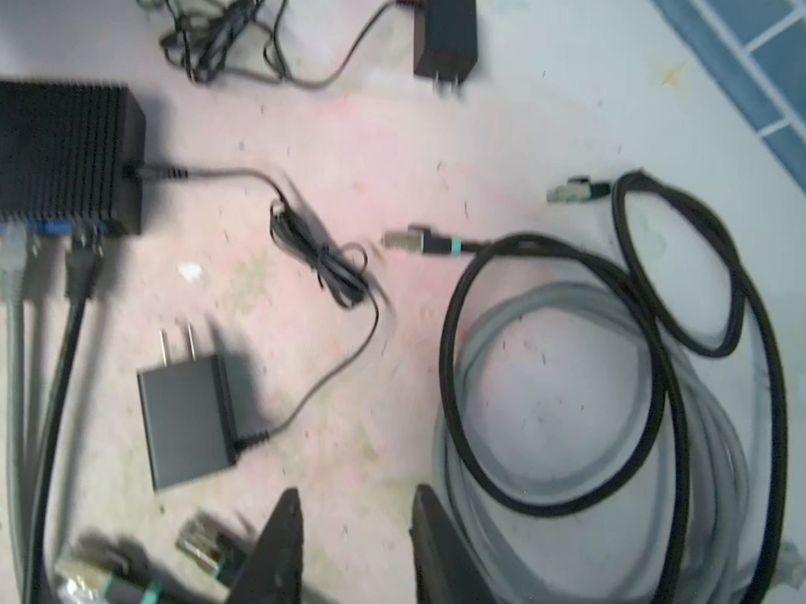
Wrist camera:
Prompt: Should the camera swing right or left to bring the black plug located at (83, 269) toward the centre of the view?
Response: left

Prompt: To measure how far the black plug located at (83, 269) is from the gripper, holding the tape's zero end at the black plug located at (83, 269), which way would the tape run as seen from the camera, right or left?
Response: right

